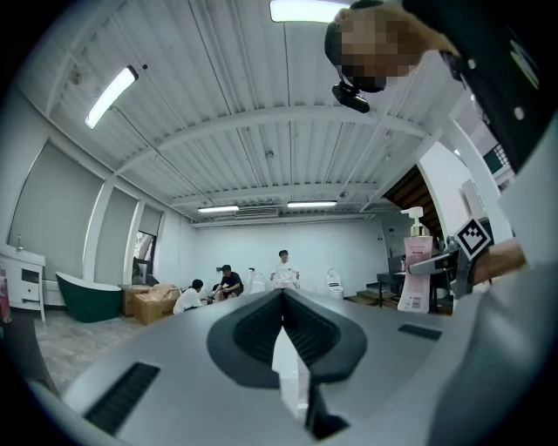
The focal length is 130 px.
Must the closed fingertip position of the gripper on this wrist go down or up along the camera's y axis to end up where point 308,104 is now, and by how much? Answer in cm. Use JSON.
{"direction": "up", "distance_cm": 149.7}

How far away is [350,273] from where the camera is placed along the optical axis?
3715mm

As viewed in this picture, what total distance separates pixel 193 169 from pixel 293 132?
198.7 centimetres

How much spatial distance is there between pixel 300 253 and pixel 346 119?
139.22 inches

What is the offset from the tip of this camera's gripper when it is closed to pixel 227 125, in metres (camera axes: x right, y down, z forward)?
(-0.630, -1.242, 1.191)

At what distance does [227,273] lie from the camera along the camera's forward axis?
2991 mm

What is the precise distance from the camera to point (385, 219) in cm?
409.9

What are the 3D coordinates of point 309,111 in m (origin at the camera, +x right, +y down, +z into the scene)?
(0.344, -1.287, 1.222)

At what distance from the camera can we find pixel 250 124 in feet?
4.346

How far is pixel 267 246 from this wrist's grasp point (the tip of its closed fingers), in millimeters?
4126

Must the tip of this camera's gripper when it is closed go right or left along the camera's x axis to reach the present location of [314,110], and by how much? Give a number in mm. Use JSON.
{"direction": "right", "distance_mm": 403}

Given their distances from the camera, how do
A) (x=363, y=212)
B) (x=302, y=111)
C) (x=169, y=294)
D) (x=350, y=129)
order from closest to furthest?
(x=302, y=111) < (x=350, y=129) < (x=169, y=294) < (x=363, y=212)

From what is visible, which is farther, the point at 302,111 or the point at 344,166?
the point at 344,166

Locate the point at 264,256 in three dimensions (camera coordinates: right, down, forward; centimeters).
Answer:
(-45.7, 103.8, 407.5)

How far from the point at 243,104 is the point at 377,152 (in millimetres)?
2306

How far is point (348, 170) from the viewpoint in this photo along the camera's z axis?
2.387 metres

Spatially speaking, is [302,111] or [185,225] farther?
[185,225]

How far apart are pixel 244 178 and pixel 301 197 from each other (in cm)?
157.4

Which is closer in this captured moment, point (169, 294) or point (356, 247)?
point (169, 294)

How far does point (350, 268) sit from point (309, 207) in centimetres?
235.4

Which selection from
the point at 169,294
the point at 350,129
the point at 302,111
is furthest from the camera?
the point at 169,294

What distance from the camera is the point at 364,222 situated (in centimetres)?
413.1

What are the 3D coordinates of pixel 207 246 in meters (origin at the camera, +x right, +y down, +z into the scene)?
(-2.521, 0.823, 4.305)

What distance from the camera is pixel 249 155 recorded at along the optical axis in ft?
6.718

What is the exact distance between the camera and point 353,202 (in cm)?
337.1

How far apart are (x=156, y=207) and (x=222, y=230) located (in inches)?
88.01

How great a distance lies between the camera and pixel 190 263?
4.016 meters
